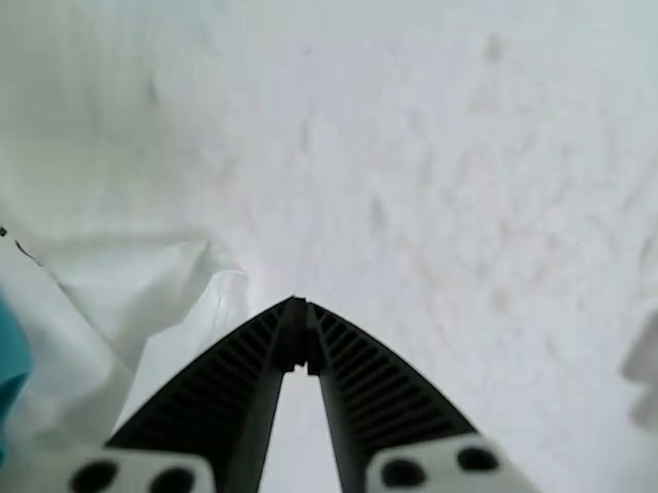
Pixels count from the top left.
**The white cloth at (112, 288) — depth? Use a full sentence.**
The camera sees the white cloth at (112, 288) at a depth of 0.189 meters.

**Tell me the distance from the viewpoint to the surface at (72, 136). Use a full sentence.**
The range from the camera to the surface at (72, 136) is 0.185 meters.

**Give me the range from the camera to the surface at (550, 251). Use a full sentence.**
The camera is separated from the surface at (550, 251) by 0.199 meters.

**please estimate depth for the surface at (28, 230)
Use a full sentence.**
The depth of the surface at (28, 230) is 0.190 meters.

